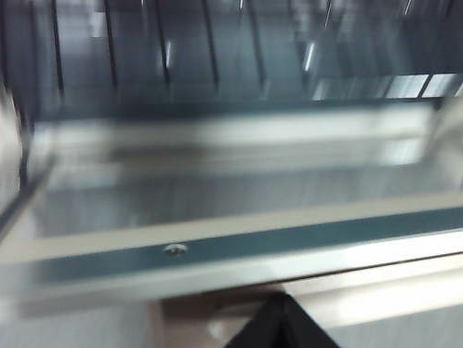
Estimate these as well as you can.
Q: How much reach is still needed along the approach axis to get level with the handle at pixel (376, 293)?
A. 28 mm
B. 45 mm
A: B
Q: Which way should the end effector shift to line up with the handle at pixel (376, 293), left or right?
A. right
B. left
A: A
